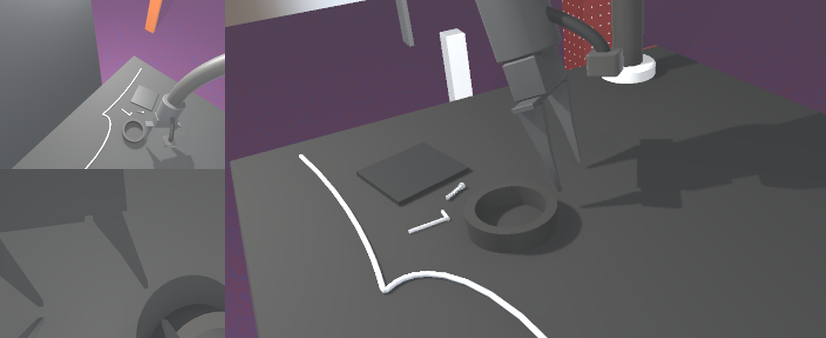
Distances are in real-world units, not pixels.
From pixel (77, 287) to pixel (149, 277) it is 6 cm.
The actual distance between pixel (67, 268) and pixel (212, 217) is close to 13 cm.
The camera depth at pixel (223, 257) is 15 cm.
The camera's distance to pixel (79, 295) comes out to 13 cm.
Measured point to point, pixel (223, 257) and pixel (79, 295) are 13 cm apart.
From where the picture was taken, pixel (137, 194) is about 14 cm away.
